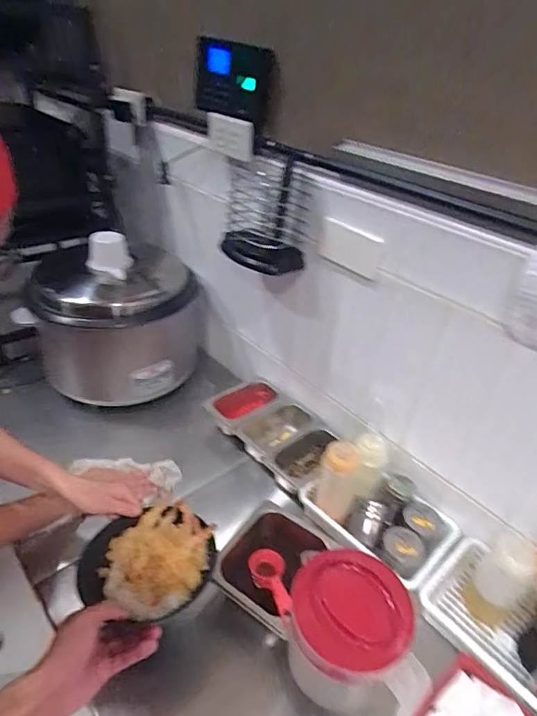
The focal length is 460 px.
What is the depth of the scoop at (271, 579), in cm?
73.3
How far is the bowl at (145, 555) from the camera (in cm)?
65.7
